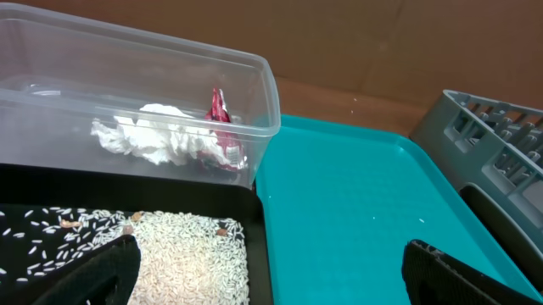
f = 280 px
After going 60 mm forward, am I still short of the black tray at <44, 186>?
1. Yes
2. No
1
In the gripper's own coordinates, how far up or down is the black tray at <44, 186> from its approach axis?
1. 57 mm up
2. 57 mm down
2
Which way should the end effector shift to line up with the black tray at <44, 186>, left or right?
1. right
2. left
2
